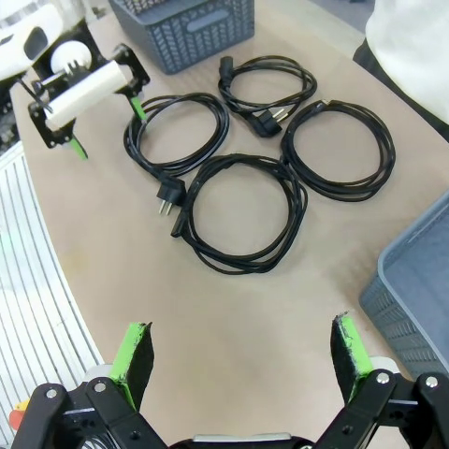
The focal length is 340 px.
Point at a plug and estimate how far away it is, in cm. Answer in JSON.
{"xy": [172, 191], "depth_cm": 43.2}
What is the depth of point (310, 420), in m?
0.340
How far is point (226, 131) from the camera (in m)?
0.494
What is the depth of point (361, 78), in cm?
52.4
